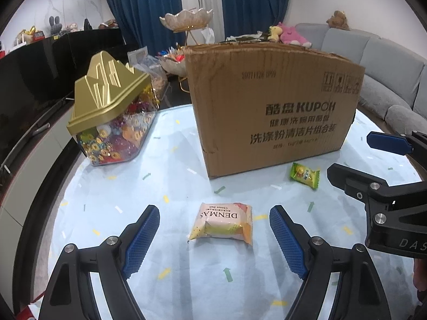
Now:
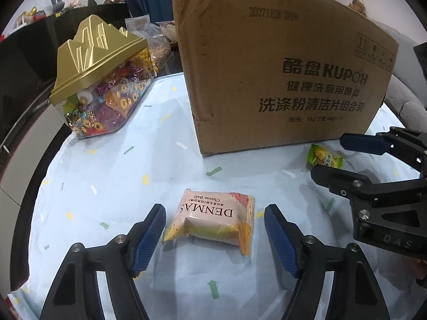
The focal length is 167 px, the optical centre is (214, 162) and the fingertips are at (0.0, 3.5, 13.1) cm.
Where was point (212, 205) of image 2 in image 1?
[222, 211]
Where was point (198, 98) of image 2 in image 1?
[206, 137]
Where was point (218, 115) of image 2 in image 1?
[221, 148]
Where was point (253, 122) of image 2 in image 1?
[247, 151]
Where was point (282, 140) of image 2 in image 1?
[269, 162]
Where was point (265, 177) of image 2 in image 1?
[258, 191]
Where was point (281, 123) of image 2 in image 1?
[268, 150]
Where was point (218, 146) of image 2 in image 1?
[221, 170]
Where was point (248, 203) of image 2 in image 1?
[247, 210]
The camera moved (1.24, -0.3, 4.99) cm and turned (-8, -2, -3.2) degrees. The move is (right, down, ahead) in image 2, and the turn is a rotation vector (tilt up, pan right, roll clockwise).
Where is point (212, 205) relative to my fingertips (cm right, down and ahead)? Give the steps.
Match in image 1: (222, 211)
Lens distortion: small
Without the rotation = (222, 211) rotated by (8, 2, 3.2) degrees = (225, 187)
Disparity in y = 187 - 205 = -18 px
Pixels from centre = 187 - 162 = 25 px
Depth = (focal length * move down - pixels from centre * move ahead) / disparity = (167 * (-0.3) - 25 * 4.99) / (-18) = (-50.1 - 124.75) / (-18) = -174.85 / (-18) = 9.7 cm
Right of the camera = (x - centre x) * depth / focal length = (212 - 214) * 9.7 / 167 = -0.1 cm
Down from the camera = (y - centre y) * depth / focal length = (205 - 162) * 9.7 / 167 = 2.5 cm
From the fingertips = (right, down, depth) - fingertips = (-0.1, 2.5, 9.7) - (0.0, 3.5, 13.1) = (-0.1, -1.0, -3.4) cm
If I closed now, would that point be between the fingertips? maybe
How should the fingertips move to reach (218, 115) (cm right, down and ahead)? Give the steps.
Match in image 1: (221, 148)
Lens distortion: too large to triangulate
Estimated depth ≈ 12.5 cm
Right of the camera = (x - centre x) * depth / focal length = (218 - 214) * 12.5 / 167 = 0.3 cm
Down from the camera = (y - centre y) * depth / focal length = (115 - 162) * 12.5 / 167 = -3.5 cm
From the fingertips = (right, down, depth) - fingertips = (0.3, -3.5, 12.5) - (0.0, 3.5, 13.1) = (0.3, -7.0, -0.6) cm
If I closed now, would that point be between the fingertips? no
